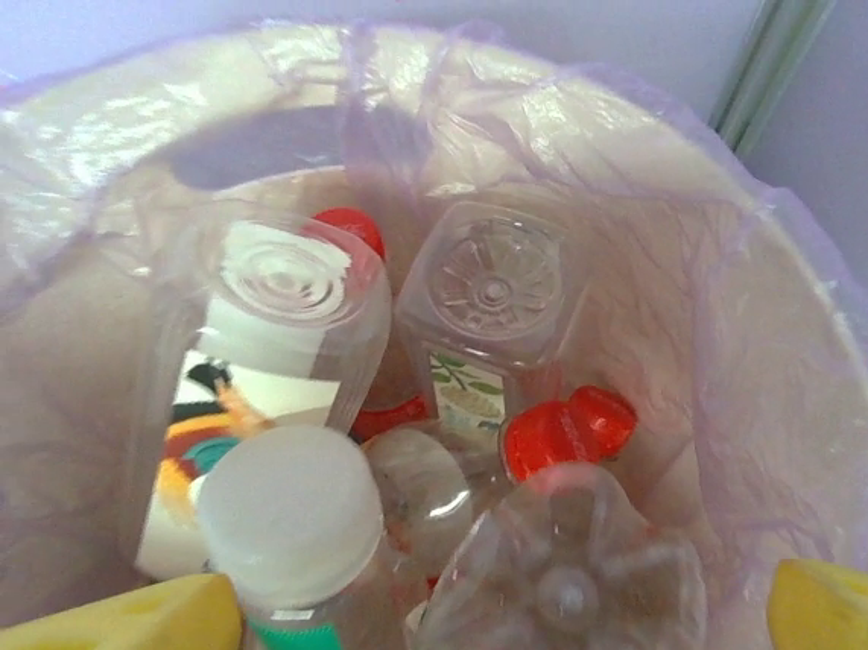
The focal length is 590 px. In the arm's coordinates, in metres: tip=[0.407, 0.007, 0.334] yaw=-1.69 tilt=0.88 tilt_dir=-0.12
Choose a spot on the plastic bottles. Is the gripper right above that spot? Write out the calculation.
Plastic bottles: at (289, 517)
Spot straight below the gripper: (502, 605)
Gap right in the picture ≈ -0.047 m
Gap up in the picture ≈ 0.020 m
Picture right, in the arm's axes = (cos(yaw), sin(yaw)) = (cos(-1.69), sin(-1.69)) = (-0.119, -0.993)
Picture up, in the arm's axes = (-sin(yaw), cos(yaw)) = (0.993, -0.119)
Move = gap right × picture right + gap up × picture up = -0.047 × (-0.119, -0.993) + 0.020 × (0.993, -0.119) = (0.025, 0.044) m
Goal = tip + move = (0.407, 0.007) + (0.025, 0.044) = (0.432, 0.051) m
Distance to move = √(0.025² + 0.044²) = 0.051 m
Lined up (within 0.02 m)? 0.051 ≥ 0.02, so no
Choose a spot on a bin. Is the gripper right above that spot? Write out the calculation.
Bin: at (791, 350)
Spot straight below the gripper: (502, 605)
Gap right in the picture ≈ 0.071 m
Gap up in the picture ≈ 0.056 m
Picture right, in the arm's axes = (cos(yaw), sin(yaw)) = (cos(-1.69), sin(-1.69)) = (-0.119, -0.993)
Picture up, in the arm's axes = (-sin(yaw), cos(yaw)) = (0.993, -0.119)
Move = gap right × picture right + gap up × picture up = 0.071 × (-0.119, -0.993) + 0.056 × (0.993, -0.119) = (0.047, -0.077) m
Goal = tip + move = (0.407, 0.007) + (0.047, -0.077) = (0.454, -0.070) m
Distance to move = √(0.047² + (-0.077)²) = 0.090 m
Lined up (within 0.02 m)? 0.090 ≥ 0.02, so no
